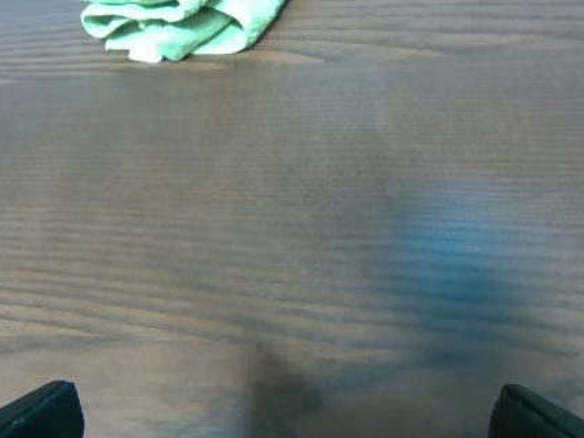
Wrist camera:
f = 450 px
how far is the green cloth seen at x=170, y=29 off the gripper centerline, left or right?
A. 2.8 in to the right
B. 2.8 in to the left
B
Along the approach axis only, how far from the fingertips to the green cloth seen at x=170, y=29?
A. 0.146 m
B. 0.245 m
B
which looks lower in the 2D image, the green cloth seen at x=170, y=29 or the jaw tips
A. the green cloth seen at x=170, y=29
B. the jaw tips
B
